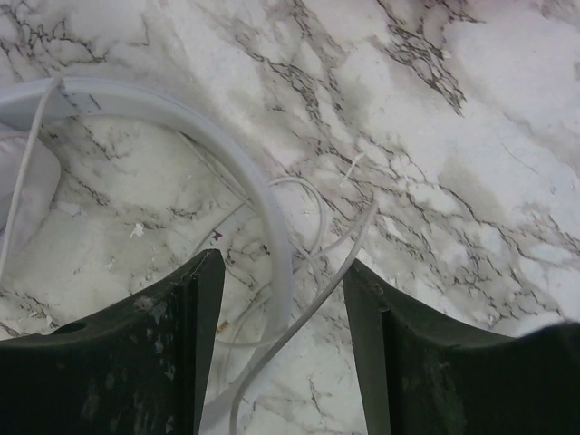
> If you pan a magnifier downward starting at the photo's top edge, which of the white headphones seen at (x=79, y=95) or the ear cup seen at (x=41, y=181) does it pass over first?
The white headphones.
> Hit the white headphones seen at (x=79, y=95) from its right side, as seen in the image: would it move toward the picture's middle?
No.
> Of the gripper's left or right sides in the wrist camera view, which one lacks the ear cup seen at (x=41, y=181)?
Right.
